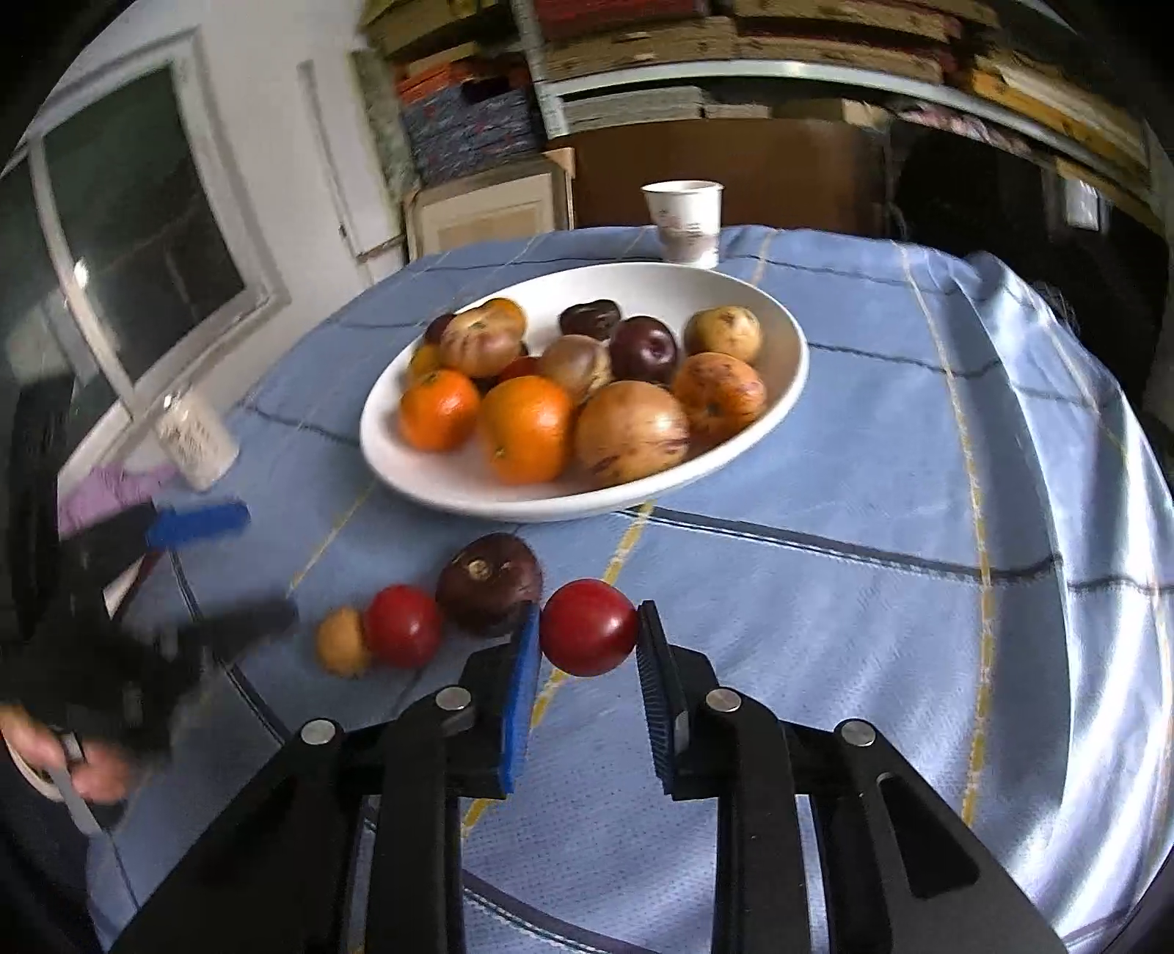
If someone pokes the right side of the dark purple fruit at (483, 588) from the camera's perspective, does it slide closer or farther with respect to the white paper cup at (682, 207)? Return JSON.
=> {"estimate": "farther"}
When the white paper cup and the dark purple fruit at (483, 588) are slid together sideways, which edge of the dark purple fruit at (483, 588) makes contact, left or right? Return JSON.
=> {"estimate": "right"}
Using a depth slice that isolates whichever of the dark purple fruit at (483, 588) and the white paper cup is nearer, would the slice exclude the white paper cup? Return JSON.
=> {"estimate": "yes"}
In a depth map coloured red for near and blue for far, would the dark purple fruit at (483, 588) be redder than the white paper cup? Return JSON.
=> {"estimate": "yes"}
